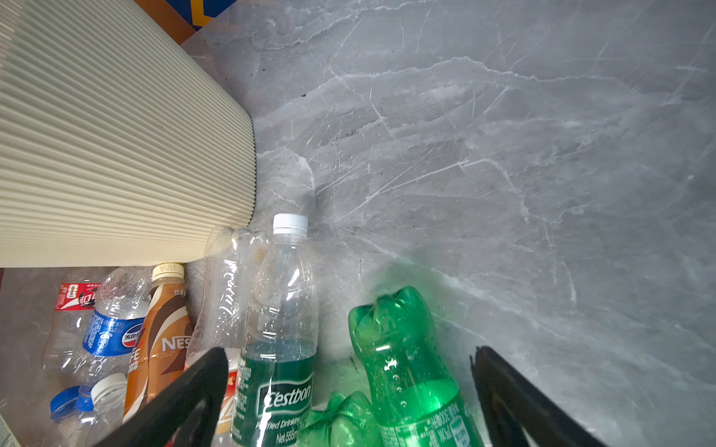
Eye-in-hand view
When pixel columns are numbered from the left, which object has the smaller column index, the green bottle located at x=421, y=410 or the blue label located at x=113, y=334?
The blue label
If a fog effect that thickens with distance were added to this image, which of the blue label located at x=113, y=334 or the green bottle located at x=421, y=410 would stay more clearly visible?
The green bottle
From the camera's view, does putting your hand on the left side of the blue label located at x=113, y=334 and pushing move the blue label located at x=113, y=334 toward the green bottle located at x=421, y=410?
Yes
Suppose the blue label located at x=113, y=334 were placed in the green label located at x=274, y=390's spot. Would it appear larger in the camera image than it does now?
Yes
